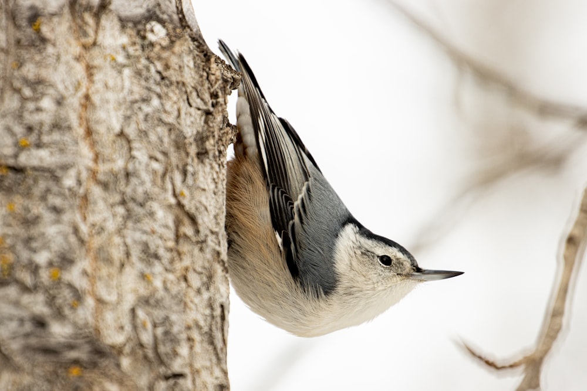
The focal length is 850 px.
If I'm looking through this camera, how far away is the white-breasted nuthatch? No need to be exact. Don't use digits. Answer: thirty-one centimetres
depth of the spot at (78, 44)
No need to be exact. Don't use digits. Answer: twenty-three centimetres
I'm trying to figure out if the spot at (173, 313) or the spot at (479, 19) is closer to the camera. Which? Answer: the spot at (173, 313)
Along the viewing direction, how far away is the spot at (488, 143)? No need to be exact. Don't use digits. Answer: thirty-nine centimetres
From the white-breasted nuthatch at (301, 233), how far is the spot at (78, 44)? No need to be exact. Don't use digits. Answer: twelve centimetres
dist the spot at (488, 143) to the spot at (479, 19)? No need to be exact. Don't use digits. Answer: six centimetres
